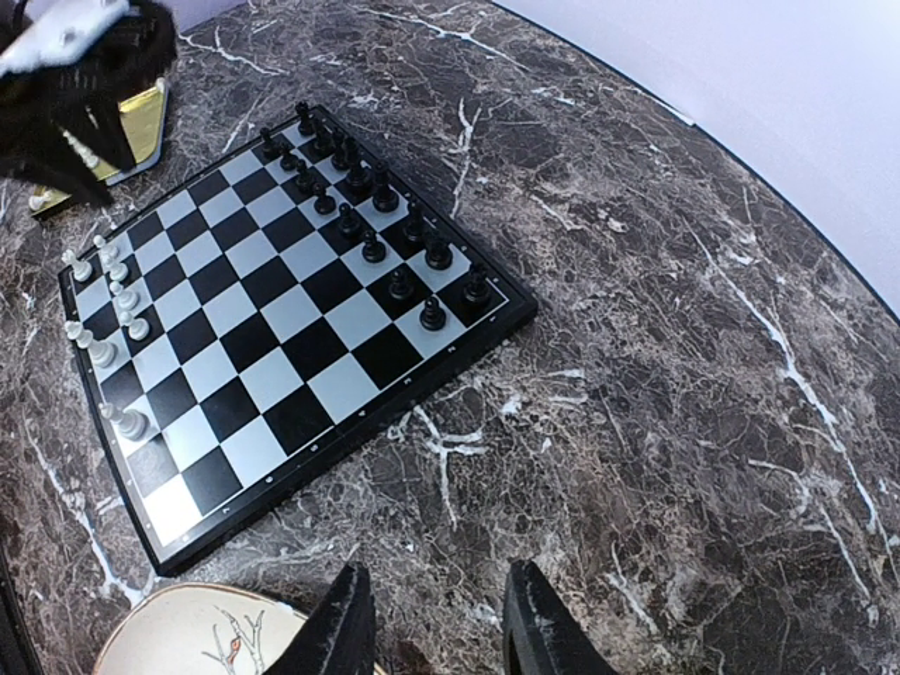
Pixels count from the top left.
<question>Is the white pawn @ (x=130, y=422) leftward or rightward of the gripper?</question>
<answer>Left</answer>
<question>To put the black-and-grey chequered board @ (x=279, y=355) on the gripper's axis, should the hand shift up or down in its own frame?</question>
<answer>Down</answer>
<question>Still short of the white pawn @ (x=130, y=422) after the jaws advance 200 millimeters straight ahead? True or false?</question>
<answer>False</answer>
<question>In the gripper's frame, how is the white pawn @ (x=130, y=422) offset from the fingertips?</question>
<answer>192 millimeters to the left, then 70 millimeters down, then 145 millimeters forward</answer>
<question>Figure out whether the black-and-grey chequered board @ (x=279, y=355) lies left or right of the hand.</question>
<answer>Left</answer>
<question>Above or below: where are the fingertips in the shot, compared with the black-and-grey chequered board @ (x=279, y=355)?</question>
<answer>Below</answer>
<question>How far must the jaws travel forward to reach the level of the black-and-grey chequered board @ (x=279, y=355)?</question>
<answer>Approximately 189 millimeters</answer>
